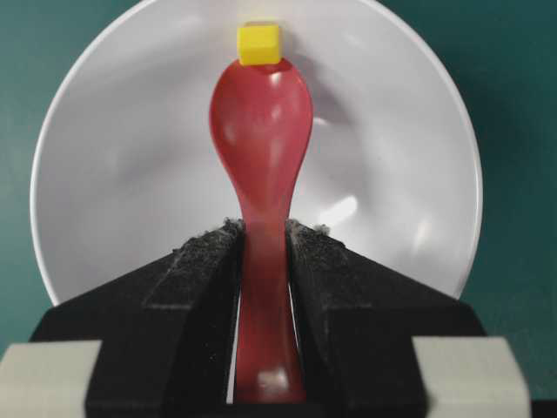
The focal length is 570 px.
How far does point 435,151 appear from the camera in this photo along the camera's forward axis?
19.2 cm

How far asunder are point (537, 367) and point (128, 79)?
0.661 ft

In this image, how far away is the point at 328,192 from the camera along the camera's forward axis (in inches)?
9.46

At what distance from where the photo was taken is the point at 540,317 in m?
0.238

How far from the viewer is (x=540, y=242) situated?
239mm

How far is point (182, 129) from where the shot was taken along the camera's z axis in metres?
0.234

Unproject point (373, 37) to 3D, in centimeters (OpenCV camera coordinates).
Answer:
(3.3, -5.9, 18.6)

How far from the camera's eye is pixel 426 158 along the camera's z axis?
19.8 cm

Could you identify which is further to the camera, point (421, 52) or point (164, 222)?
point (164, 222)

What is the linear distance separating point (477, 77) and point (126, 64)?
0.148 metres

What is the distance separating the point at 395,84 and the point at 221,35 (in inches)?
2.54

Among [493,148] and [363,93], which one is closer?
[363,93]

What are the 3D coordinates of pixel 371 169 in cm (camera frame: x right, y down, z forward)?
(3.9, -1.9, 22.7)

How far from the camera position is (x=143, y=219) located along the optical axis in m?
0.232

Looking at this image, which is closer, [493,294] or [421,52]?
[421,52]

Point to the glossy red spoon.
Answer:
(262, 131)

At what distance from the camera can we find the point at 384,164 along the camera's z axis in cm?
22.1

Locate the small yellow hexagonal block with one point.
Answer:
(259, 44)

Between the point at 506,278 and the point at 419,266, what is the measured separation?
63 mm
